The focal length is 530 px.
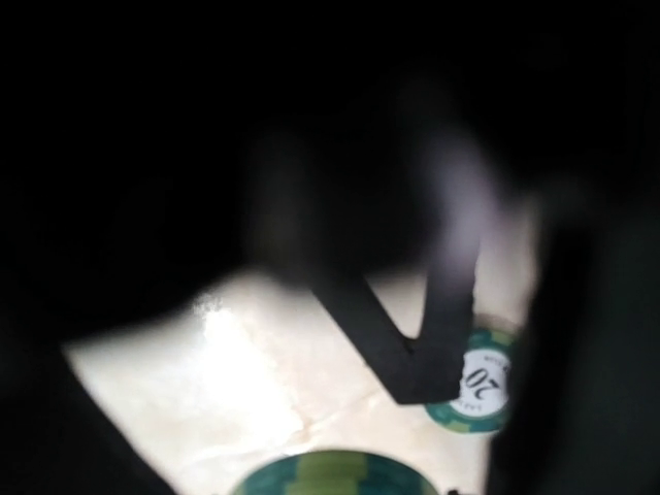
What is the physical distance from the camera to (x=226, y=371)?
18.8 cm

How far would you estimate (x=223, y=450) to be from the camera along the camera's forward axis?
194 millimetres

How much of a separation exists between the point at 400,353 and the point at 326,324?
0.064 m

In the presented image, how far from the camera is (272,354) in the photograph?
0.613 ft

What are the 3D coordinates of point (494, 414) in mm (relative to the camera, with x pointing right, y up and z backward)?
(61, -60, -181)

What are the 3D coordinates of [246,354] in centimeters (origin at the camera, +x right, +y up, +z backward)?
(-2.8, -3.8, -18.7)

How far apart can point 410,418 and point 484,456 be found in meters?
0.034

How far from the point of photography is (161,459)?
0.195 metres

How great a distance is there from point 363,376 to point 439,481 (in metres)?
0.054

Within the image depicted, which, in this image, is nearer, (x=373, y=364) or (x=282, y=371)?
(x=373, y=364)

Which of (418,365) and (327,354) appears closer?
(418,365)

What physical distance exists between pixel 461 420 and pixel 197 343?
0.100m

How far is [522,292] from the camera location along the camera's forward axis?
0.180 m

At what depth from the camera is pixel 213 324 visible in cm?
18.6

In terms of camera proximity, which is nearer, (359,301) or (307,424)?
(359,301)

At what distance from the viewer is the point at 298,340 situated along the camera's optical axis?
0.609 feet

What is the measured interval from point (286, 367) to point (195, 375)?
0.034 metres

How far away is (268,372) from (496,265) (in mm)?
90

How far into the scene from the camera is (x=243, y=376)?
0.619 feet

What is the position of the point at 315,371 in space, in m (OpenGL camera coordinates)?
(-0.004, -0.045, -0.187)

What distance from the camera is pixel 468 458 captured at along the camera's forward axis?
19.0cm
